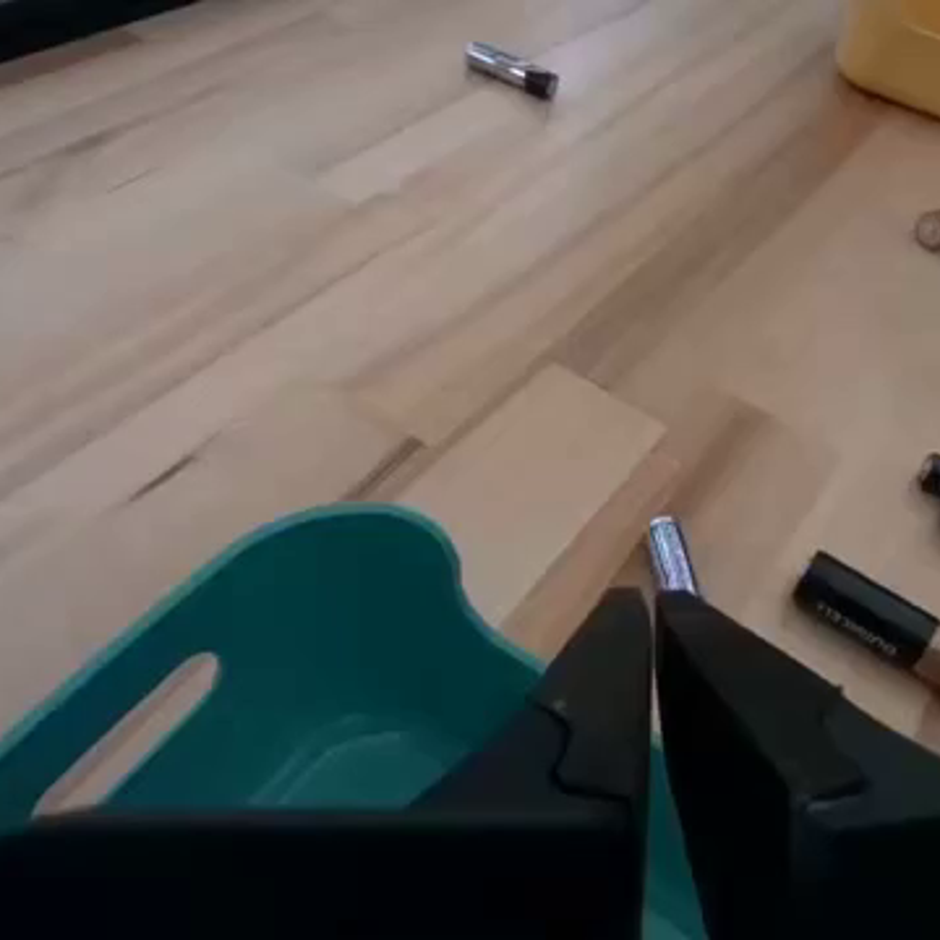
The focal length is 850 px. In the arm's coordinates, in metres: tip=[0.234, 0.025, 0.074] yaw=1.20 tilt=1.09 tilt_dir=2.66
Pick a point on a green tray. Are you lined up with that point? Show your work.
Green tray: pixel (372, 680)
Going straight down, the gripper lands at: (540, 840)
Error right in the image: about -0.037 m
Error up in the image: about 0.022 m
Image right, in the arm's axes = (cos(yaw), sin(yaw)) = (cos(1.20), sin(1.20)) = (0.362, 0.932)
Image up, in the arm's axes = (-sin(yaw), cos(yaw)) = (-0.932, 0.362)
Move = error right * image right + error up * image up = -0.037 * (0.362, 0.932) + 0.022 * (-0.932, 0.362) = (-0.034, -0.027) m
Target = tip + move = (0.234, 0.025) + (-0.034, -0.027) = (0.200, -0.002) m
Distance to move = sqrt((-0.034)^2 + (-0.027)^2) = 0.043 m
Lined up (within 0.02 m)? 0.043 >= 0.02, so no
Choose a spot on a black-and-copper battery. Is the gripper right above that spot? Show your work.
Black-and-copper battery: pixel (842, 596)
Going straight down, the gripper lands at: (540, 840)
Error right in the image: about 0.071 m
Error up in the image: about 0.058 m
Image right, in the arm's axes = (cos(yaw), sin(yaw)) = (cos(1.20), sin(1.20)) = (0.362, 0.932)
Image up, in the arm's axes = (-sin(yaw), cos(yaw)) = (-0.932, 0.362)
Move = error right * image right + error up * image up = 0.071 * (0.362, 0.932) + 0.058 * (-0.932, 0.362) = (-0.028, 0.087) m
Target = tip + move = (0.234, 0.025) + (-0.028, 0.087) = (0.206, 0.112) m
Distance to move = sqrt((-0.028)^2 + 0.087^2) = 0.091 m
Lined up (within 0.02 m)? 0.091 >= 0.02, so no
